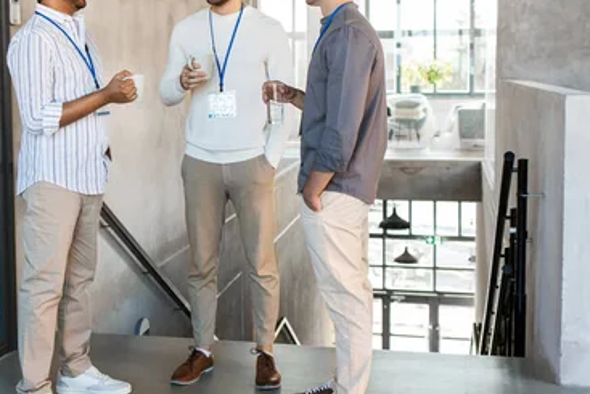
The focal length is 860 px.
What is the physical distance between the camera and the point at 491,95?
9.22 meters

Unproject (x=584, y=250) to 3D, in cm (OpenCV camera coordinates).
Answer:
(113, 21, 345)

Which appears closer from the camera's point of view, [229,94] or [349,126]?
[349,126]

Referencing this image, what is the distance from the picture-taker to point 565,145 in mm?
3413

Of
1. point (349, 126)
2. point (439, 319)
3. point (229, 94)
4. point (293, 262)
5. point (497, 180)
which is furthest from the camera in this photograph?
point (439, 319)

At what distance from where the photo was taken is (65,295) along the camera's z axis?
3235mm

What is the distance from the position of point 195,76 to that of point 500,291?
2.60 meters

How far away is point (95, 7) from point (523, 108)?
8.29 ft

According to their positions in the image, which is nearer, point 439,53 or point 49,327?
point 49,327

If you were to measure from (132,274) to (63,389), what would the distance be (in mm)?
2131

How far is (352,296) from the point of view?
2836 mm

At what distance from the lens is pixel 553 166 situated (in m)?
3.67

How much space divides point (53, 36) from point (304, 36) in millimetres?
13292

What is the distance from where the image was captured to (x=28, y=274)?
2972mm

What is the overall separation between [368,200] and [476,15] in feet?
54.0

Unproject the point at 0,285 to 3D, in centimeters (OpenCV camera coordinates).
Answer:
(-133, 40, 385)

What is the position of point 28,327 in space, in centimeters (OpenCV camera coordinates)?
(-92, 45, 296)

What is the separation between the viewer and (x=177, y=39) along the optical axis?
347cm

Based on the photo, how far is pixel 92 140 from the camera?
3030 millimetres

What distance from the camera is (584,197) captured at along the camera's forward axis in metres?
3.42

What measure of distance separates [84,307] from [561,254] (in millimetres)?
1876

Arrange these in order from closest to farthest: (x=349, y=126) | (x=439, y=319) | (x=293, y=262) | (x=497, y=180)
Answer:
(x=349, y=126)
(x=497, y=180)
(x=293, y=262)
(x=439, y=319)

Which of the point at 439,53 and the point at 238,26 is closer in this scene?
the point at 238,26
